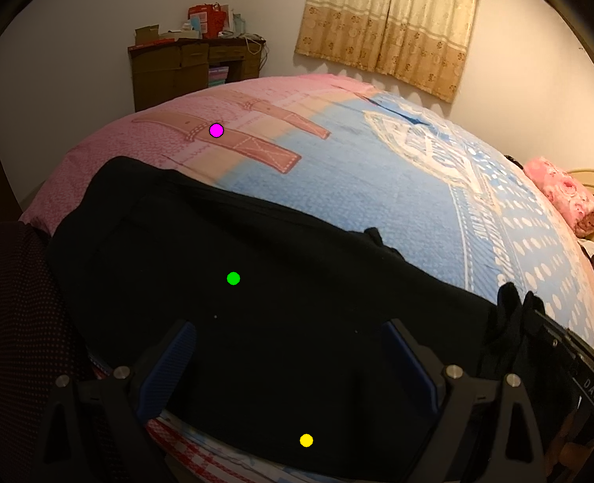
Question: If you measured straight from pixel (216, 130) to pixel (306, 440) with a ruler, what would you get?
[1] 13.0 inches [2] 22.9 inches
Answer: [1]

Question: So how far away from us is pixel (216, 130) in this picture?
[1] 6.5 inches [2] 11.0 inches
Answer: [2]

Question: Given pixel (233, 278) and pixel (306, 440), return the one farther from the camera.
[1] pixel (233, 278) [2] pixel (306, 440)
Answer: [1]

